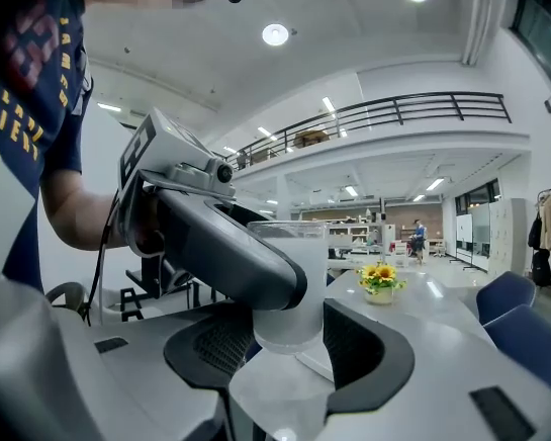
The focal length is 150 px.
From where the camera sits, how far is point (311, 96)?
143.72 inches

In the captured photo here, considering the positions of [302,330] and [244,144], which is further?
[244,144]

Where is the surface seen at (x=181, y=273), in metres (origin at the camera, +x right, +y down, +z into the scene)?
(-0.078, 0.043, 0.112)

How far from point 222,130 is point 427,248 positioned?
30.032 feet

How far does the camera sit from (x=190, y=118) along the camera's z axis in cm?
503.0

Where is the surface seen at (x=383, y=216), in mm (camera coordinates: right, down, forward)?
(1862, -70, 2278)

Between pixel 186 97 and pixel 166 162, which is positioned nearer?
pixel 166 162

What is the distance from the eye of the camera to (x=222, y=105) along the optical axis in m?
4.586

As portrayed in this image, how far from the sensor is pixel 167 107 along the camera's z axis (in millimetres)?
4263

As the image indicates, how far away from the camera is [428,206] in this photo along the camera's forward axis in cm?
449.5

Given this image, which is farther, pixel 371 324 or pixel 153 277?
pixel 153 277

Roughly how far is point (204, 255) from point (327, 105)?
5.292 meters

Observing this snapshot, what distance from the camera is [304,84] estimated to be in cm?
331.1

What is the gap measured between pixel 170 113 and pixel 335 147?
20.064ft

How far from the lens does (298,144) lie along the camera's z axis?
356.6 centimetres

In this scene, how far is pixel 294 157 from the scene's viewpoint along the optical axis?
10.619 ft

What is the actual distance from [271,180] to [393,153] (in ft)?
9.358
